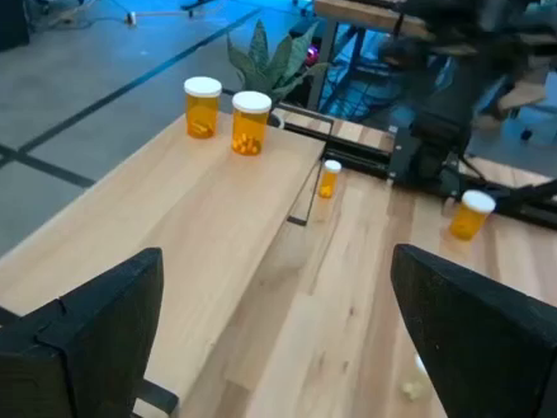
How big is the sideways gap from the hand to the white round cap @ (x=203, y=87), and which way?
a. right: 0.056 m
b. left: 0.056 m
b
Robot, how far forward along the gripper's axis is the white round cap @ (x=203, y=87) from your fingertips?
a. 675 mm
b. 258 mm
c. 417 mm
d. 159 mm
c
